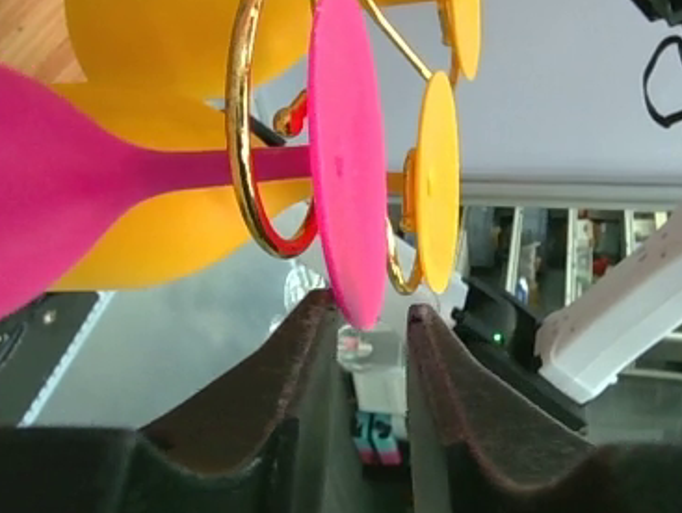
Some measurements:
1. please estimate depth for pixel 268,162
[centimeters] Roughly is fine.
15
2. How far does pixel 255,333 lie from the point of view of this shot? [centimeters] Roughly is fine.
96
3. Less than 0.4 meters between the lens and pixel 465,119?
no
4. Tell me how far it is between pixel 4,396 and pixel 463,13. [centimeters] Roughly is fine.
43
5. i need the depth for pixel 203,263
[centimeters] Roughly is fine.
28
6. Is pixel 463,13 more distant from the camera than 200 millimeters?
yes
